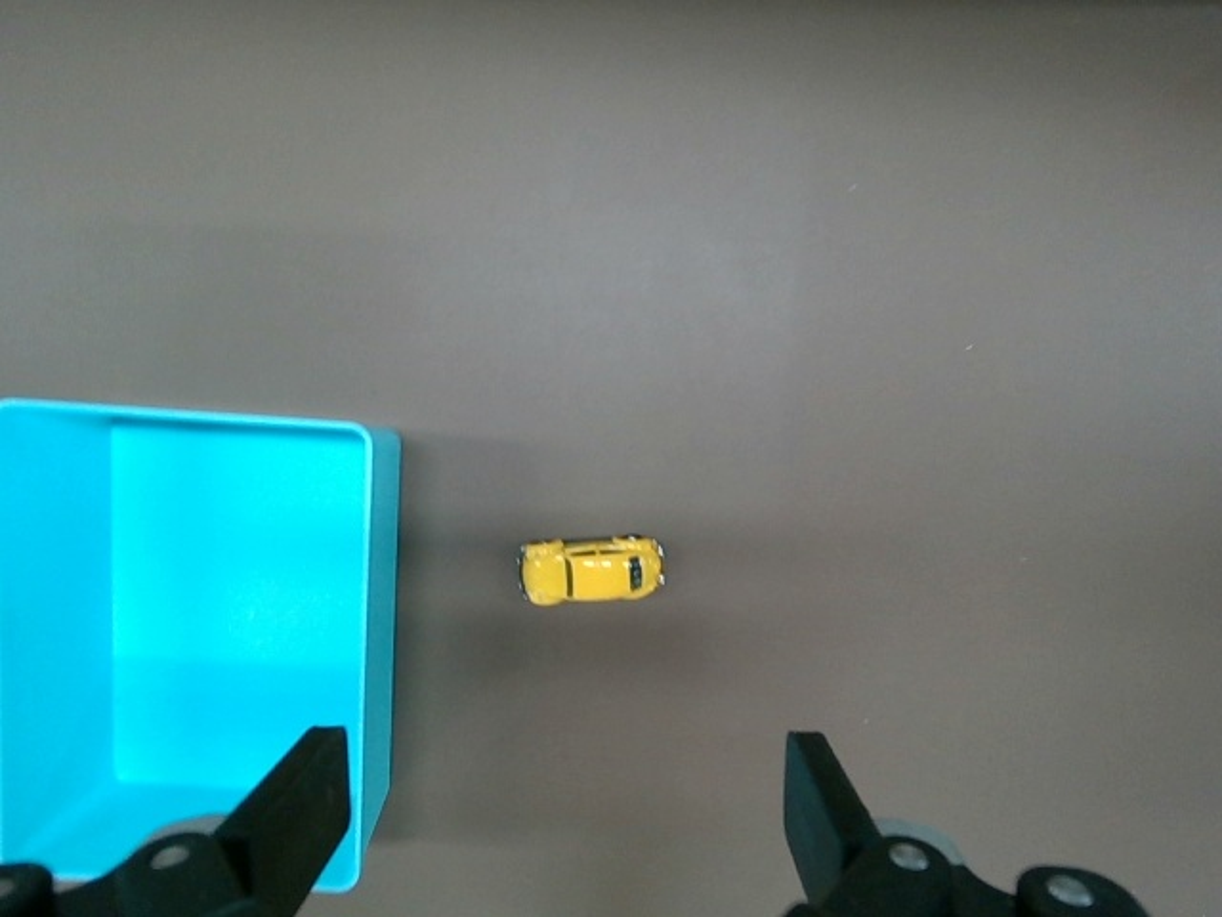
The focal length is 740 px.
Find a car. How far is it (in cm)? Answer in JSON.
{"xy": [594, 570], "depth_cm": 53.6}
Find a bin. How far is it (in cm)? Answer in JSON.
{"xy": [377, 633], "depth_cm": 51.7}
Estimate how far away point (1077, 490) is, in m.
0.59
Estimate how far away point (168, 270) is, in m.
0.56
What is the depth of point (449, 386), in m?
0.57
